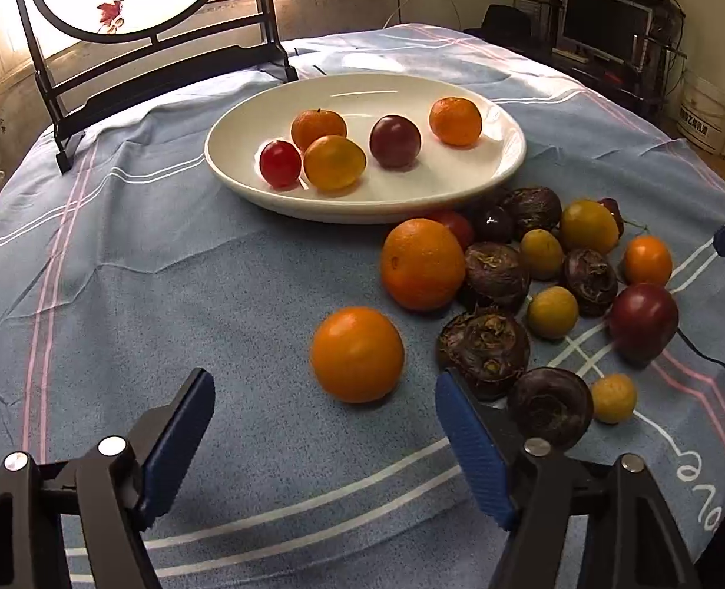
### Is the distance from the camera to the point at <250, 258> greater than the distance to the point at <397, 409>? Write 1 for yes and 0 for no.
1

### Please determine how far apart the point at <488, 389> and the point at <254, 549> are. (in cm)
11.2

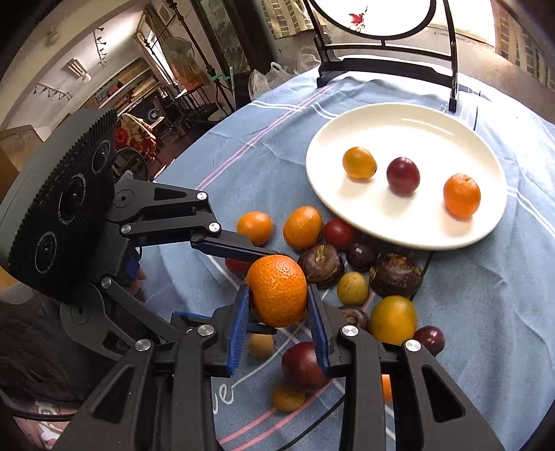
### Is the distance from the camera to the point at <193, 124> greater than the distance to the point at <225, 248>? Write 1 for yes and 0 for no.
1

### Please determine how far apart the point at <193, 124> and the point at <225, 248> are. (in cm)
347.2

